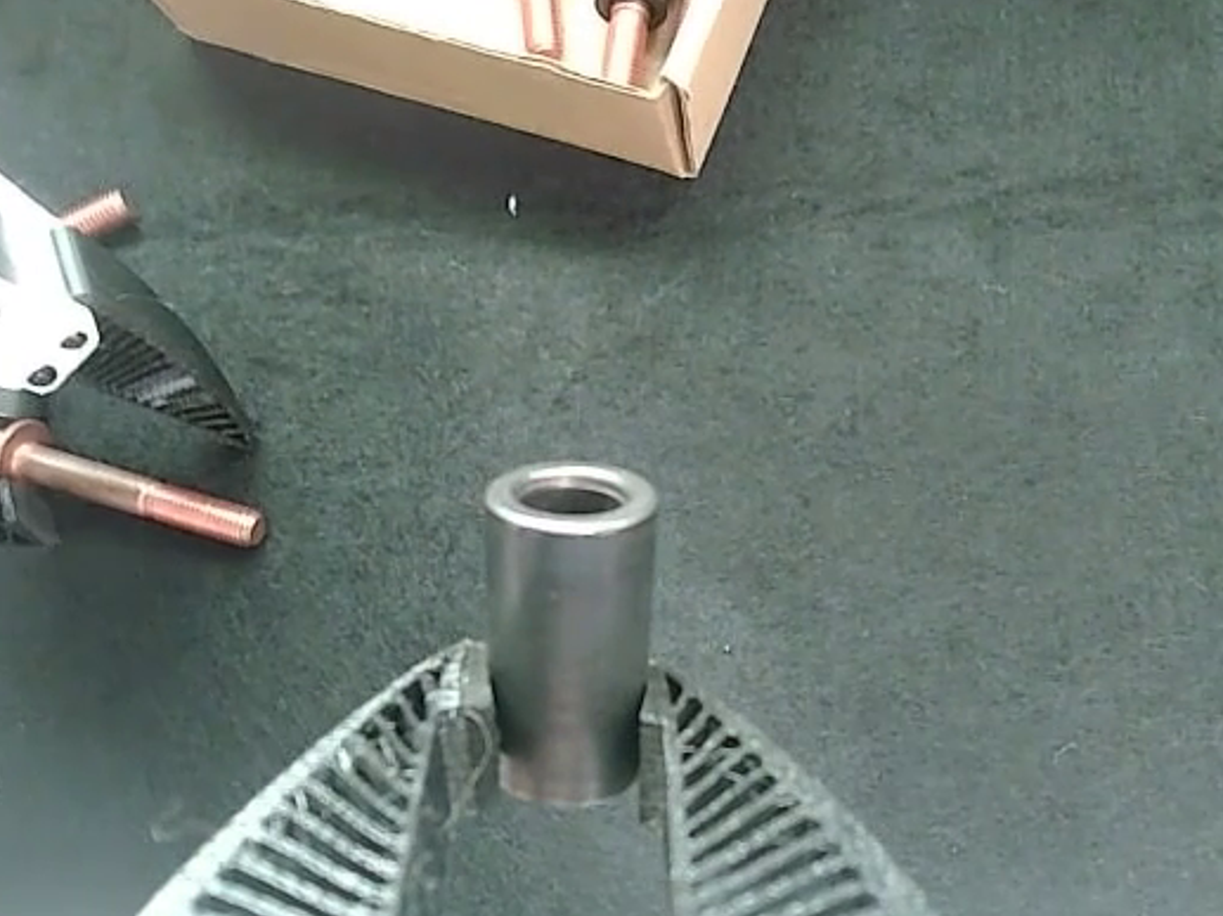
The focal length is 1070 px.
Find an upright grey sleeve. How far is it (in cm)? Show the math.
Position in the image: (568, 623)
Edges: (571, 465), (571, 803)
Apparent size = 803 − 465 = 338 px
Real size ≈ 4.0 cm
Distance = focal length × real size / apparent size = 1070 × 4.0 / 338 = 12.7 cm
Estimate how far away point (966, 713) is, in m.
0.230
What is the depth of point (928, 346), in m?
0.248
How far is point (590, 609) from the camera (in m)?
0.117
